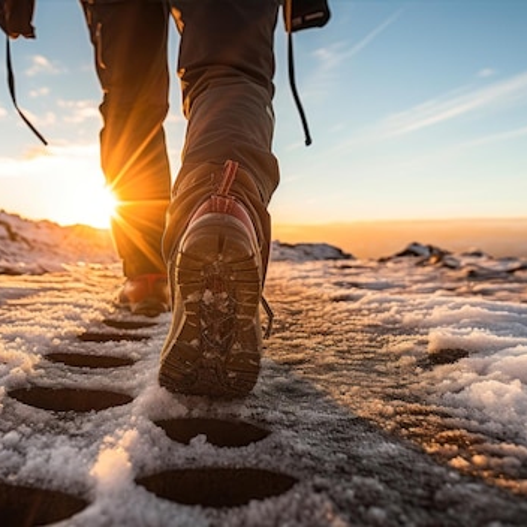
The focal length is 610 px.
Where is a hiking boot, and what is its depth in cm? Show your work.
Location: (216, 300)
Opposite edges: (207, 395), (228, 162)
Span in the image = √((228 - 207)² + (395 - 162)²) = 234 px
Real span ≈ 23.7 cm
Distance from the camera = focal length · real span / span in the image = 610 · 23.7 / 234 = 61.8 cm
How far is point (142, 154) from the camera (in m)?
1.24
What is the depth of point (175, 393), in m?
0.63
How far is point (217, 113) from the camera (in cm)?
73.1
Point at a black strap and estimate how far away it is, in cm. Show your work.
Location: (295, 92)
Opposite edges: (289, 32), (307, 145)
Span in the image = √((307 - 289)² + (145 - 32)²) = 114 px
Real span ≈ 16.6 cm
Distance from the camera = focal length · real span / span in the image = 610 · 16.6 / 114 = 88.8 cm
